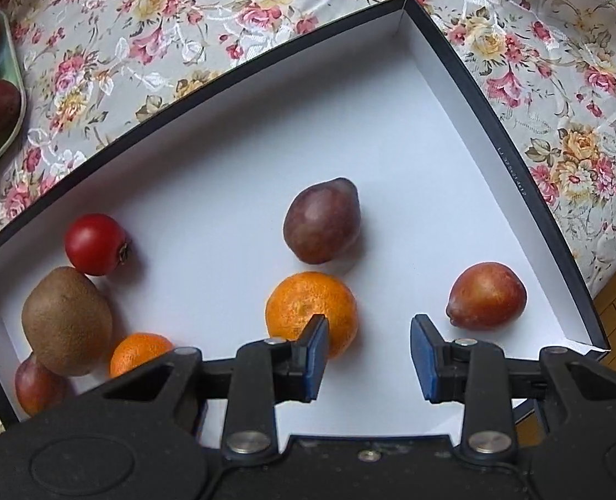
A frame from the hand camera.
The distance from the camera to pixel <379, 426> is 8.4 in.
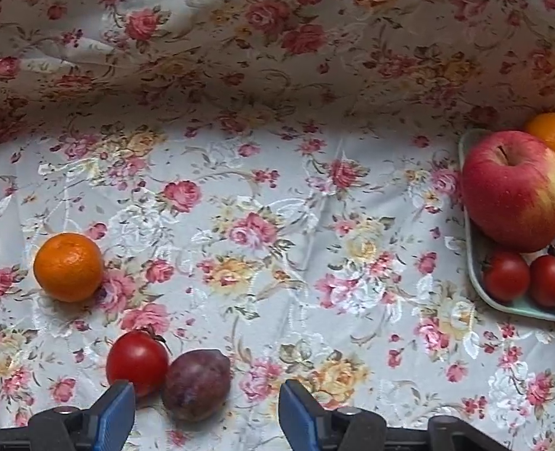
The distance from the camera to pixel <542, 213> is 9.4 in.
